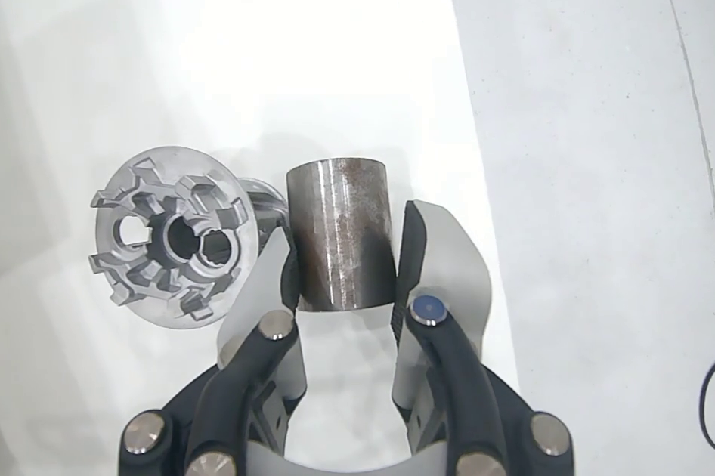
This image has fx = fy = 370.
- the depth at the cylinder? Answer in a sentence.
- It's roughly 4.2 inches from the lens.
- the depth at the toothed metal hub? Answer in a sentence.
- It's roughly 4.7 inches from the lens.
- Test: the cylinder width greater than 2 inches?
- no
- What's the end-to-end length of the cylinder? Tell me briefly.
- Around 1.7 inches, longest side.
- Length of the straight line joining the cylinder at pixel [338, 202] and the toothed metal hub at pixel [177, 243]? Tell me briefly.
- Just about 2.2 inches.
